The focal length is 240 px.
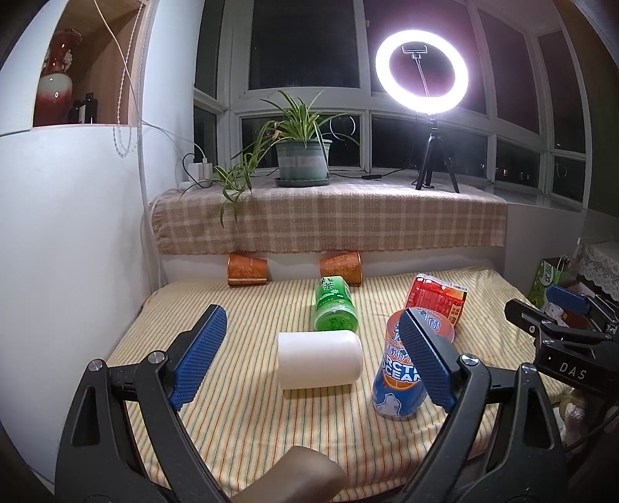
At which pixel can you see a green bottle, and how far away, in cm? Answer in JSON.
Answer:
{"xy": [335, 310], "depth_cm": 32.7}

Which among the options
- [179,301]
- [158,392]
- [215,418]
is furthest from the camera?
[179,301]

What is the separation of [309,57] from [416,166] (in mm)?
856

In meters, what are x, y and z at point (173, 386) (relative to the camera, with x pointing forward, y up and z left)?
(0.058, -0.046, 0.044)

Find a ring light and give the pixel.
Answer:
(422, 72)

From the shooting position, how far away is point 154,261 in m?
0.512

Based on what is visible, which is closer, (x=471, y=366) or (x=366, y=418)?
(x=471, y=366)

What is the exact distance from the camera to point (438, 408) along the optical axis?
208 mm

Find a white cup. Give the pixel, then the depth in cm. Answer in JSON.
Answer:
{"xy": [320, 359], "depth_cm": 24.0}

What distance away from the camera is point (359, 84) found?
102.6cm

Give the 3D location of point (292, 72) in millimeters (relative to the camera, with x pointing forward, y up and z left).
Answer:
(1009, 906, 94)

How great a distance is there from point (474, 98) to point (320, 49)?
1.021m

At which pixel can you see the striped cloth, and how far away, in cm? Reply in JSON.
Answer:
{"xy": [240, 426], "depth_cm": 20.7}

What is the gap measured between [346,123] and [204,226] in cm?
97.1

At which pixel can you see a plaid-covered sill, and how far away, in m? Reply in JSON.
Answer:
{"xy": [329, 217], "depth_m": 0.503}

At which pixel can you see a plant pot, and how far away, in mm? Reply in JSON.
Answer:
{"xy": [304, 159], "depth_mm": 551}

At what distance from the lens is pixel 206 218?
49.5cm

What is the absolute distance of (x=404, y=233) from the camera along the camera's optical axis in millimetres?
515

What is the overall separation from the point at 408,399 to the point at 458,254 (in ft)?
1.568

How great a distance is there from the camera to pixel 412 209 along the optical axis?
49.6cm

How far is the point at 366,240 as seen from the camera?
1.706ft

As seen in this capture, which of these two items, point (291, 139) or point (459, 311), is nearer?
point (459, 311)

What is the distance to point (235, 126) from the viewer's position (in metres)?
1.089
